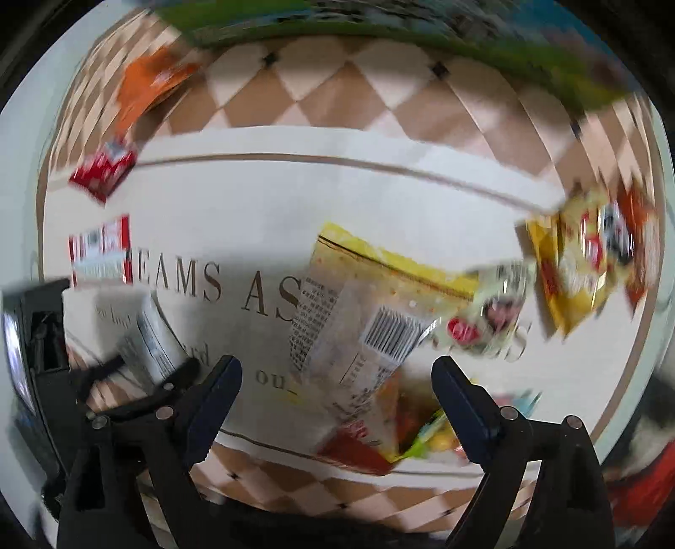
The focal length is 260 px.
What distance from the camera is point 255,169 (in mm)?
150

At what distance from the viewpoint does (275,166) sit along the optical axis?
14.8cm

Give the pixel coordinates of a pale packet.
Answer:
[494, 316]

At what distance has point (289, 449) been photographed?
0.19 metres

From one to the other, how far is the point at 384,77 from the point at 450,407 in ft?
0.62

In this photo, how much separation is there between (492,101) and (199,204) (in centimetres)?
21.8

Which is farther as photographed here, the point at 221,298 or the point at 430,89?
the point at 221,298

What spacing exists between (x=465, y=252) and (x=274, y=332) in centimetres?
13.3

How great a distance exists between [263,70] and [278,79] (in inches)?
0.69

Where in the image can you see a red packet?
(103, 169)

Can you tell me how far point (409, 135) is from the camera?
5.27 inches

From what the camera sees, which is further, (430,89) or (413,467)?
(413,467)

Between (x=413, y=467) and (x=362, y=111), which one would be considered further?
(x=413, y=467)

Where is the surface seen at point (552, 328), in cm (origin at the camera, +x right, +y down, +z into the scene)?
(15.6, 3.0, 13.6)

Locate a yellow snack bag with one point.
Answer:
[372,329]

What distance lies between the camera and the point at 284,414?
0.611 ft

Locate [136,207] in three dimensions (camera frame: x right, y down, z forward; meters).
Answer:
(-0.170, -0.067, 0.166)

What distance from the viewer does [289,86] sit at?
0.14 metres

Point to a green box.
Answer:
[379, 29]

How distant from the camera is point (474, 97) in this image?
0.12m

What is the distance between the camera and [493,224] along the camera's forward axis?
13.5cm

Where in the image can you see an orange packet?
[151,84]
